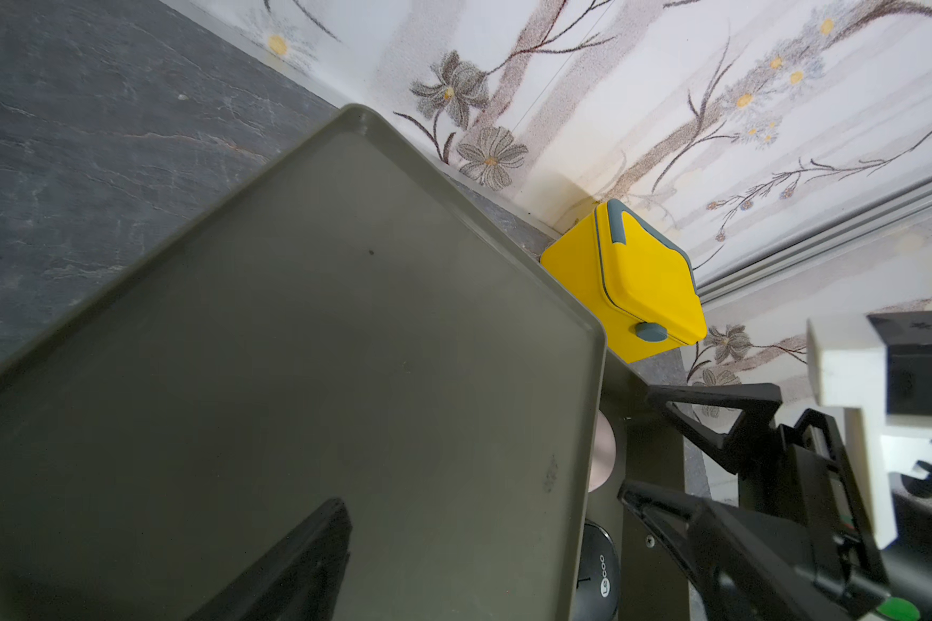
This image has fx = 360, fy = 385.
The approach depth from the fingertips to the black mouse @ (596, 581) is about 6.3 cm.
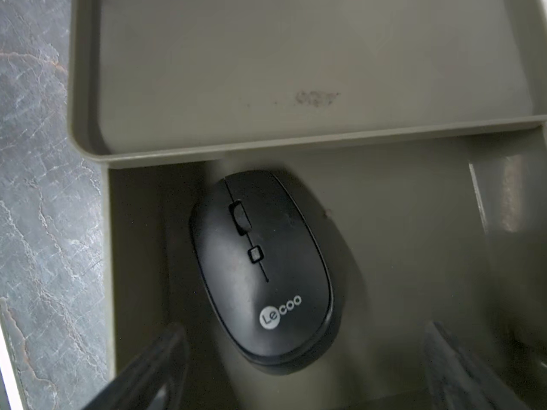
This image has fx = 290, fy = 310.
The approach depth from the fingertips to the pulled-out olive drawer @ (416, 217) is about 8.3 cm.
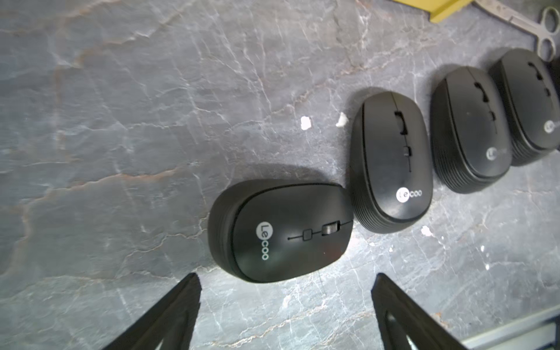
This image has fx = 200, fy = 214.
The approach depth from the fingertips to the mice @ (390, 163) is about 5.6 cm.
